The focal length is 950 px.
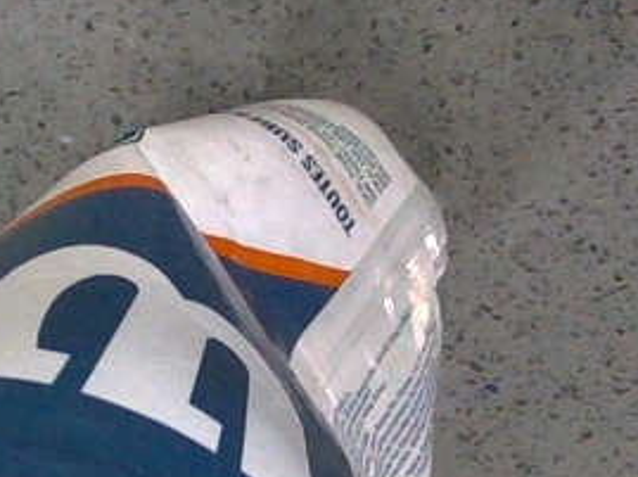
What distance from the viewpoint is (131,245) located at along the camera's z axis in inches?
4.27

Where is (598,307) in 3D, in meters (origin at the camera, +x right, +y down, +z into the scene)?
(0.076, 0.019, 0.259)

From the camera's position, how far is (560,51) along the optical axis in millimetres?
251

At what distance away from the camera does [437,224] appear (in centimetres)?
22.1

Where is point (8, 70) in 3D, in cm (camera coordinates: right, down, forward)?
(-8.8, -4.7, 27.3)

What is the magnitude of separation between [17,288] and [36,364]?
0.059 ft

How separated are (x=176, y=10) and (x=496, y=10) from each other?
85 mm

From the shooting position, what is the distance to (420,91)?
0.257m

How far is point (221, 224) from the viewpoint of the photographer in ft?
0.483

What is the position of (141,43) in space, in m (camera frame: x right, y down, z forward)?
(-0.049, -0.052, 0.266)

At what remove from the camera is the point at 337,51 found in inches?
10.19

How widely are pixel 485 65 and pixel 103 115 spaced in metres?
0.105

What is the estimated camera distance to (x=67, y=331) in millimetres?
84

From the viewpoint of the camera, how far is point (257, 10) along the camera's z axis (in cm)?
26.0

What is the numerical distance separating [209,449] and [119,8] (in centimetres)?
21.2

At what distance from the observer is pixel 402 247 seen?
0.189m
